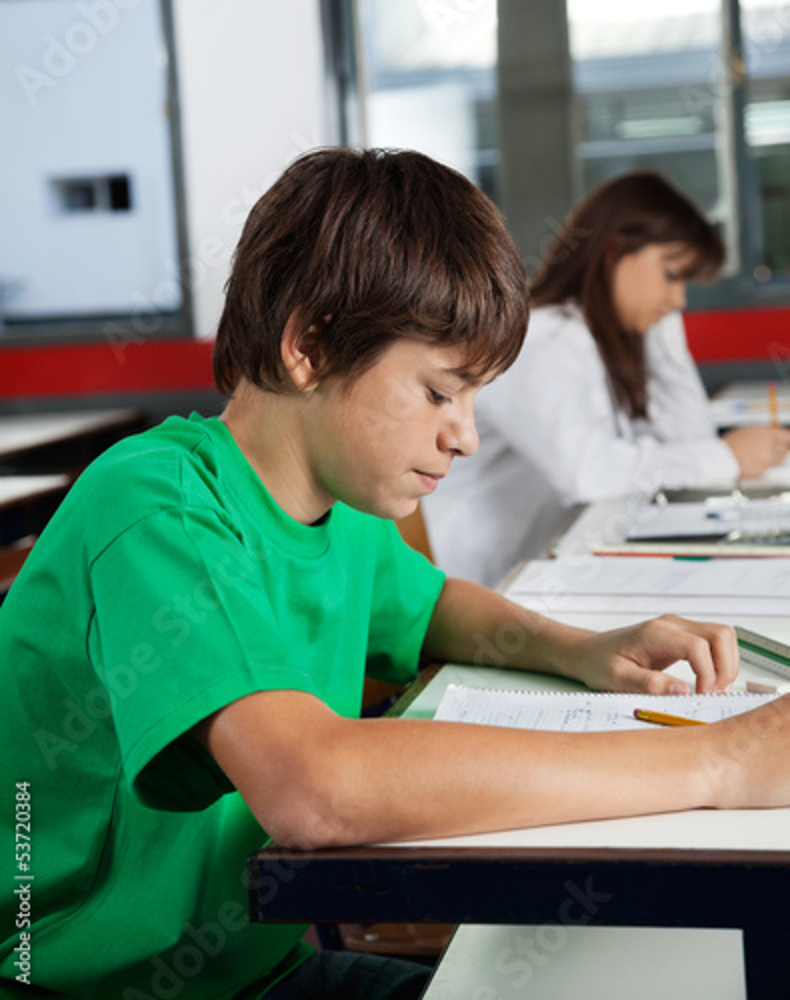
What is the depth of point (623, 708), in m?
1.029
